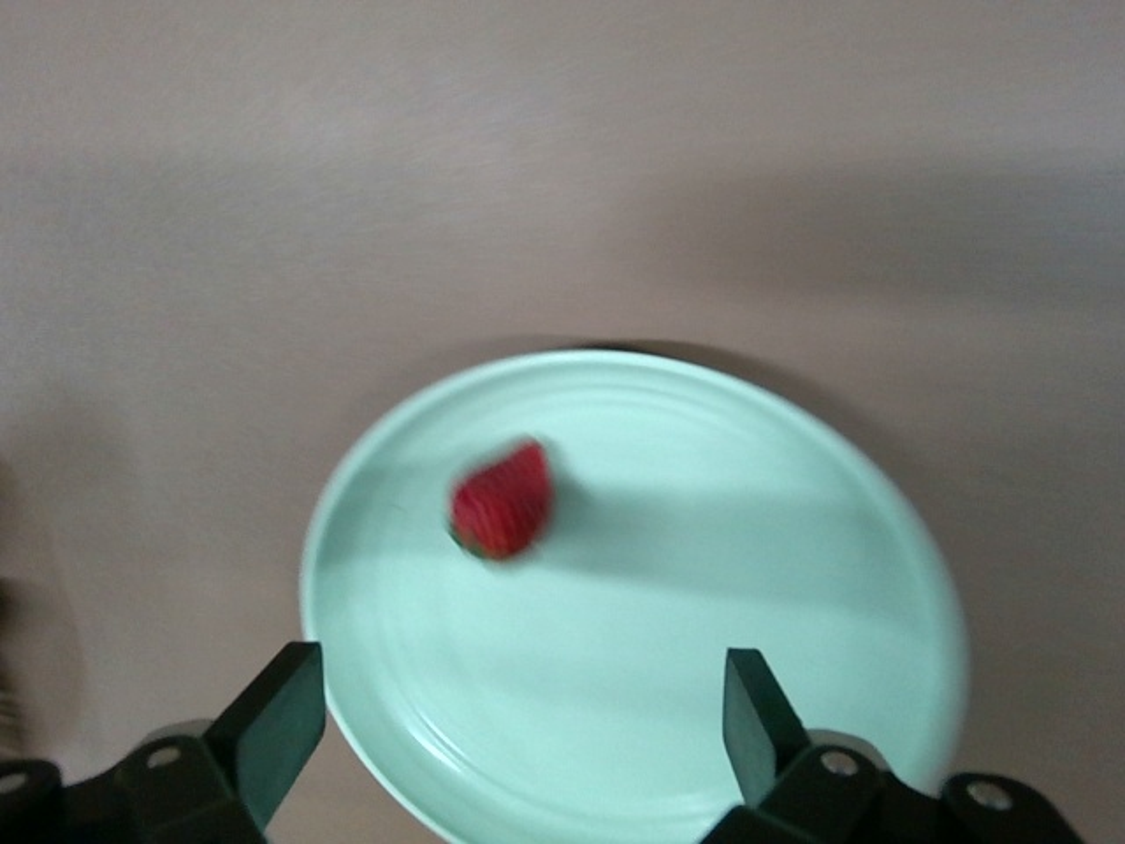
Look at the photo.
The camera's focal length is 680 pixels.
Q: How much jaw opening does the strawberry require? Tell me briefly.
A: Edge to edge, the strawberry spans 1.4 inches.
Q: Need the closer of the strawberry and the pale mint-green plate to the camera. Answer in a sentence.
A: Between the strawberry and the pale mint-green plate, the one more in the foreground is the strawberry.
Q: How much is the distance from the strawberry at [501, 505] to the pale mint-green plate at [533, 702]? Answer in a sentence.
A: The distance of the strawberry at [501, 505] from the pale mint-green plate at [533, 702] is about 3.7 inches.
